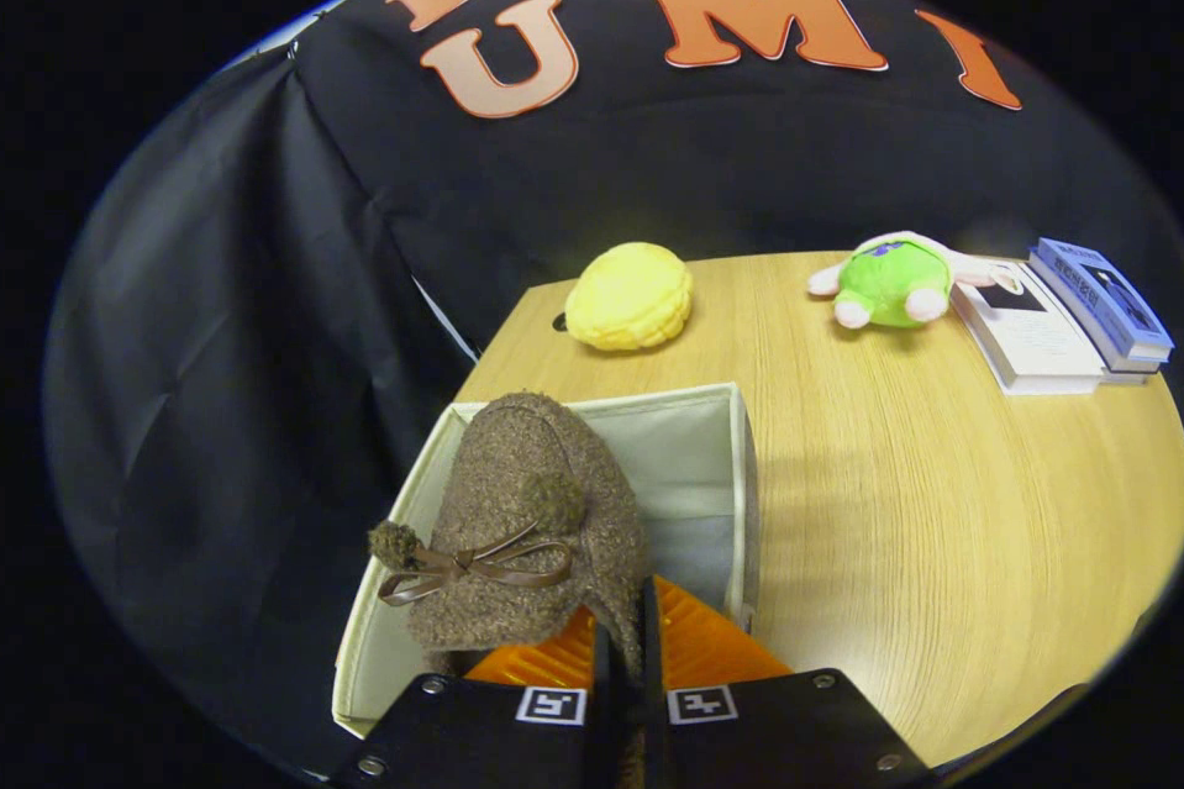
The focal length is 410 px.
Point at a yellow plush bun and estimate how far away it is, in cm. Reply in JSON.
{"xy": [631, 300], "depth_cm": 42.8}
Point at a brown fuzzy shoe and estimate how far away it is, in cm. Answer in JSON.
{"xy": [537, 537], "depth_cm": 12.1}
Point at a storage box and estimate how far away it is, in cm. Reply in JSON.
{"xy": [674, 432], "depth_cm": 22.4}
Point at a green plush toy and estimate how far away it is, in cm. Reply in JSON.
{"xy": [894, 278], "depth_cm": 31.6}
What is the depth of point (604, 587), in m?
0.112
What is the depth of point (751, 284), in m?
0.531
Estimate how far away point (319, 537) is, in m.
0.592
